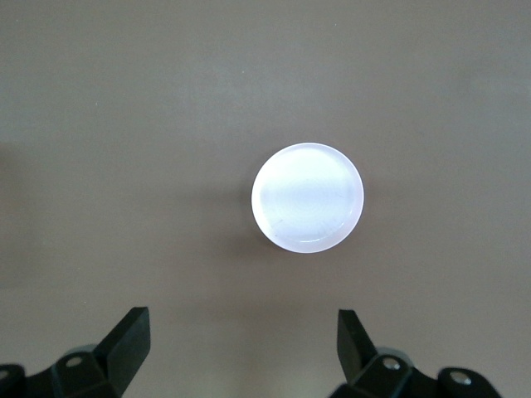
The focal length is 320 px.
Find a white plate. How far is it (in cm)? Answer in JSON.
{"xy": [307, 198], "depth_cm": 54.4}
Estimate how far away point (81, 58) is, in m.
0.49
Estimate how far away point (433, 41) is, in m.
0.50
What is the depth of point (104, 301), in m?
0.57
